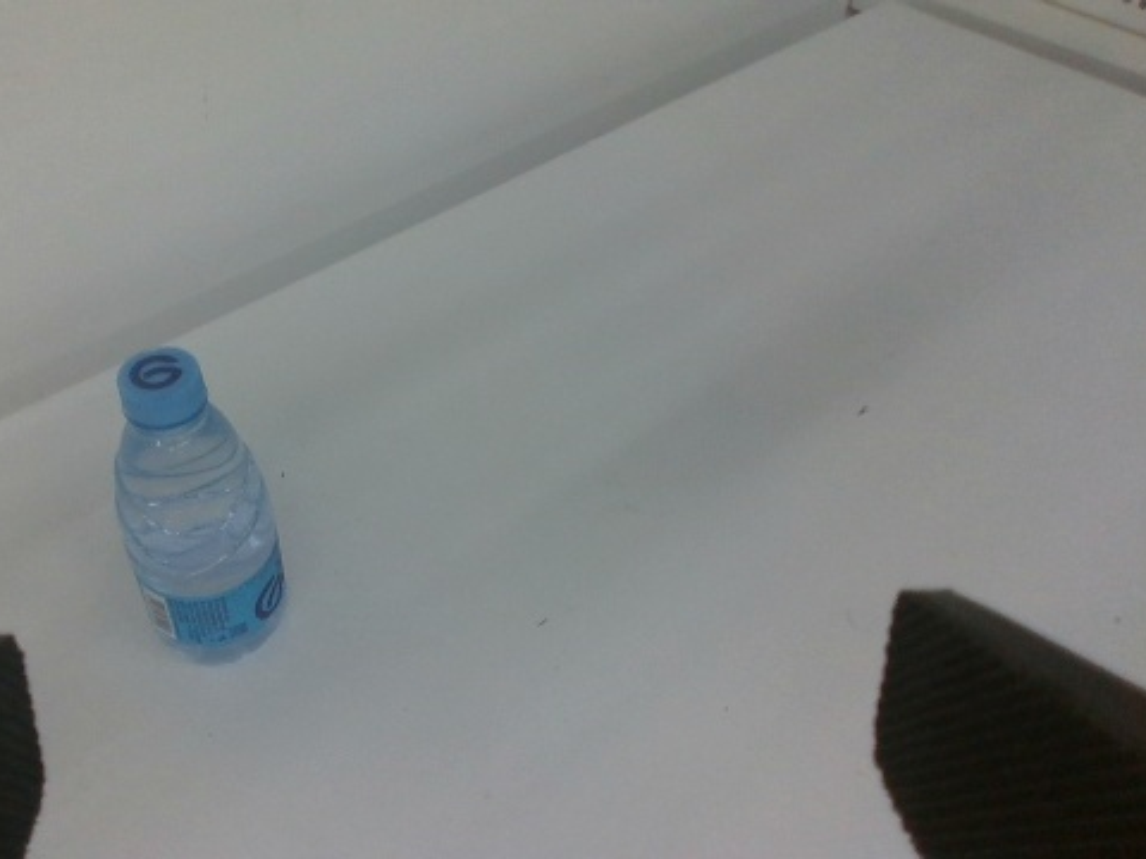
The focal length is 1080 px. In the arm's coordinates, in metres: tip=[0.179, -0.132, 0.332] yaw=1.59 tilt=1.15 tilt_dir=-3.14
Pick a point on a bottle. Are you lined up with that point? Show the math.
Bottle: at (199, 511)
Spot straight below the gripper: below the image
Offset right in the image ≈ -0.086 m
Offset up in the image ≈ 0.216 m
Image right, in the arm's axes = (cos(yaw), sin(yaw)) = (cos(1.59), sin(1.59)) = (-0.019, 1.000)
Image up, in the arm's axes = (-sin(yaw), cos(yaw)) = (-1.000, -0.019)
Move = offset right * image right + offset up * image up = -0.086 * (-0.019, 1.000) + 0.216 * (-1.000, -0.019) = (-0.214, -0.090) m
Target = tip + move = (0.179, -0.132) + (-0.214, -0.090) = (-0.035, -0.222) m
Length of the move = sqrt((-0.214)^2 + (-0.090)^2) = 0.232 m
Lined up (within 0.02 m)? 0.232 >= 0.02, so no
